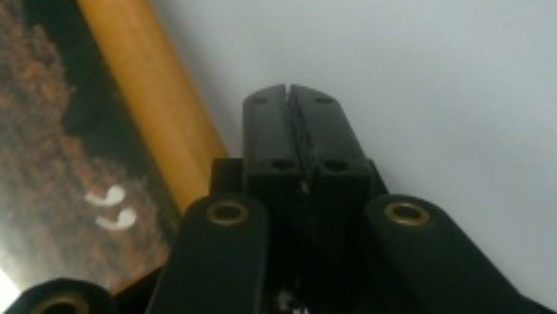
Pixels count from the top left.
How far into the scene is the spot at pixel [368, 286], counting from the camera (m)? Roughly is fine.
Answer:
About 0.08 m
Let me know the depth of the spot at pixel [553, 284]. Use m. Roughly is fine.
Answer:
About 0.13 m
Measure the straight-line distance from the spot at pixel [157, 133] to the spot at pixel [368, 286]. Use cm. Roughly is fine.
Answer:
About 6 cm
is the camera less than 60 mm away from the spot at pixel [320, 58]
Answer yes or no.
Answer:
No
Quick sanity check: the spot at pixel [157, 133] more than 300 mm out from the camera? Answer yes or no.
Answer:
No
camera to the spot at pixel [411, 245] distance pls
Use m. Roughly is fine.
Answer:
About 0.07 m
